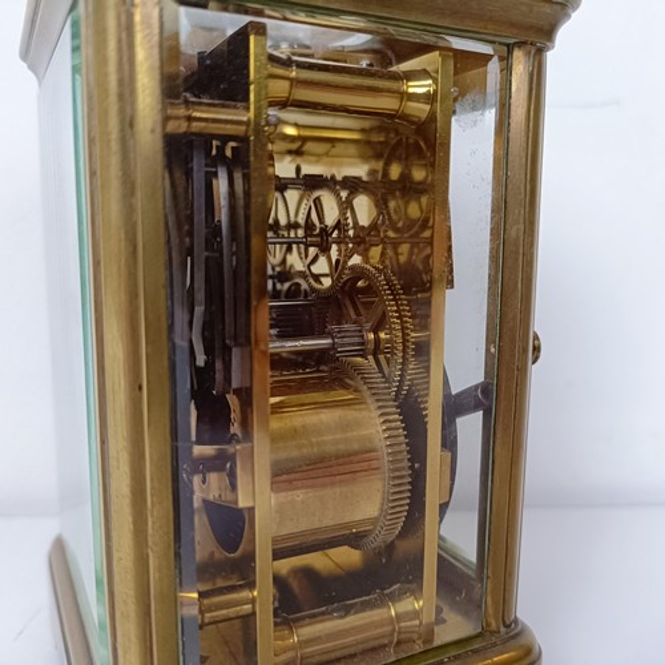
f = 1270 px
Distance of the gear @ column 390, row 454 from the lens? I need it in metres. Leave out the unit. 0.200
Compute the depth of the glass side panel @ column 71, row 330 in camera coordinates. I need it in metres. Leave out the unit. 0.208
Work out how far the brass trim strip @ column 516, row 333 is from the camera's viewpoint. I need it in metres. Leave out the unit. 0.202
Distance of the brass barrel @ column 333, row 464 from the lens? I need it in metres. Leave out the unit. 0.197
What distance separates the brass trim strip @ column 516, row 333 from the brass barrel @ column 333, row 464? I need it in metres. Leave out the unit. 0.036
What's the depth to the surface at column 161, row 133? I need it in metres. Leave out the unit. 0.171
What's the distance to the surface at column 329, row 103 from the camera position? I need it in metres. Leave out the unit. 0.193
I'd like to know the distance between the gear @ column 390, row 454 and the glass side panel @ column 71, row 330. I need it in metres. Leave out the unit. 0.056
